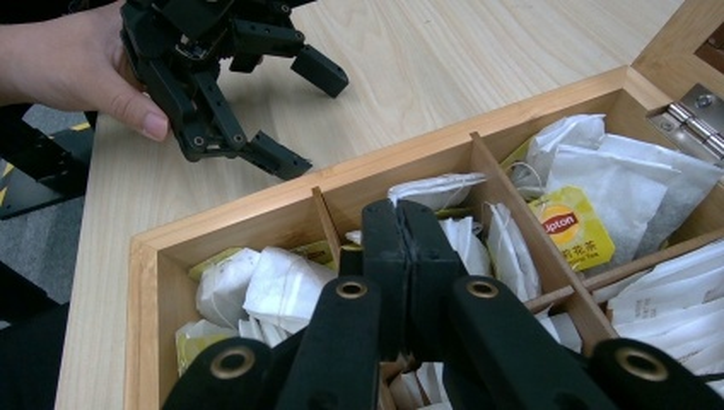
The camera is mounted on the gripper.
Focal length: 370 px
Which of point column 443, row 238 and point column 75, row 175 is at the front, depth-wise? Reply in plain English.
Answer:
That would be point column 443, row 238.
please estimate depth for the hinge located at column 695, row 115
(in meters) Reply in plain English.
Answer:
The hinge located at column 695, row 115 sits about 0.144 meters away.
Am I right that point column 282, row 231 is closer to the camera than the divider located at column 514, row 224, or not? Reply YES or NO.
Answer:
NO
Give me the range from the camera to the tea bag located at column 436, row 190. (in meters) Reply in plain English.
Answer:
0.149 meters.
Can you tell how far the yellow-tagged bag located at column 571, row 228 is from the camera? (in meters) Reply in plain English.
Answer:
It's about 0.142 meters away.
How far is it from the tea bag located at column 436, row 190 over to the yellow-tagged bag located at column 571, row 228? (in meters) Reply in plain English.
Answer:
approx 0.053 meters
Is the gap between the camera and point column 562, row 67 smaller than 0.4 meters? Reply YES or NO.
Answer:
YES
